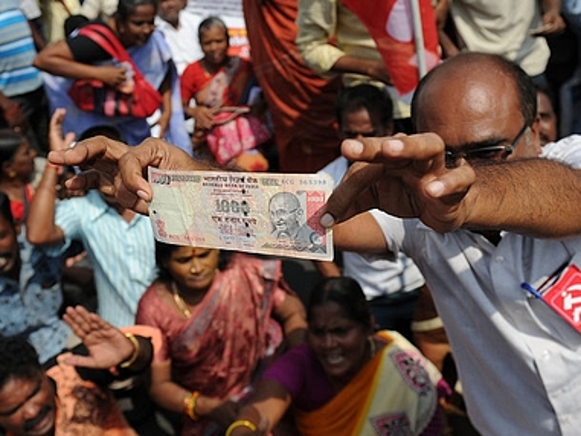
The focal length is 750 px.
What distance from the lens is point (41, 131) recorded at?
526 cm

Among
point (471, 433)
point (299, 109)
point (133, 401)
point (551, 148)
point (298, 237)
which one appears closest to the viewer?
point (298, 237)

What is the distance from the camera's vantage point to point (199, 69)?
15.2 feet

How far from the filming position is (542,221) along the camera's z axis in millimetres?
1273

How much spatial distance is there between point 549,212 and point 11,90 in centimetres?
415

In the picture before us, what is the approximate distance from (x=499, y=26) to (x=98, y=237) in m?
2.24

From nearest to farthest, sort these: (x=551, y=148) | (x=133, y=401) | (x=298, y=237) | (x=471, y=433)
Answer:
(x=298, y=237) → (x=551, y=148) → (x=471, y=433) → (x=133, y=401)

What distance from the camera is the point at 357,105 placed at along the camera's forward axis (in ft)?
10.1

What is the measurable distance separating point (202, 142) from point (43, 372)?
7.45ft

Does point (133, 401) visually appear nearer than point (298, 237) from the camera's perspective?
No

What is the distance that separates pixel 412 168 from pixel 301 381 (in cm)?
162

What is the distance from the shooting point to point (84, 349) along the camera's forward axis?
276 cm

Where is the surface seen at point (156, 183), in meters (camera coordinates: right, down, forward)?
(-0.24, -0.06, 1.33)

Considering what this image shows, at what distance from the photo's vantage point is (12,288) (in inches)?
121

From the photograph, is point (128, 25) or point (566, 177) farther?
point (128, 25)

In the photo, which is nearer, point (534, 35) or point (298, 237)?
point (298, 237)

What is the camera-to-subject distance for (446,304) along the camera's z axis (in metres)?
1.80

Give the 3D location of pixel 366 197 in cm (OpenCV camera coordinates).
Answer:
(12, -3, 119)

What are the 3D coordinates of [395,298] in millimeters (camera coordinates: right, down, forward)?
(436, 332, 3105)

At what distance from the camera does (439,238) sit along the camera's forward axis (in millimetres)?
1694

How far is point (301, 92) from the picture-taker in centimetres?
402

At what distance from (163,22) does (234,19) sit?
1.68 feet

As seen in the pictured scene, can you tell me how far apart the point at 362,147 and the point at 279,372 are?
1676 mm
